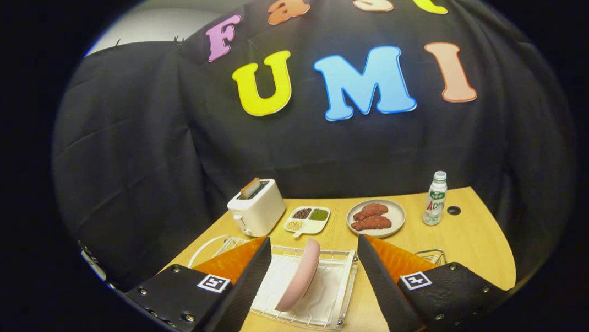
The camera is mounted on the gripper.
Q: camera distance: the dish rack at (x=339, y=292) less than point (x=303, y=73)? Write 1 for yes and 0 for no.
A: 1
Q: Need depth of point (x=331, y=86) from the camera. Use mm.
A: about 624mm
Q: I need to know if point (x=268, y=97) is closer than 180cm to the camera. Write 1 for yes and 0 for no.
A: 1
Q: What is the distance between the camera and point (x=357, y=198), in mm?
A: about 721mm
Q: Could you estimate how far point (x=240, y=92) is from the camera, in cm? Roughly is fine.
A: about 76cm
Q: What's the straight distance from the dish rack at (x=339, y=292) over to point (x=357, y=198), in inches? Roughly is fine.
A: about 21in
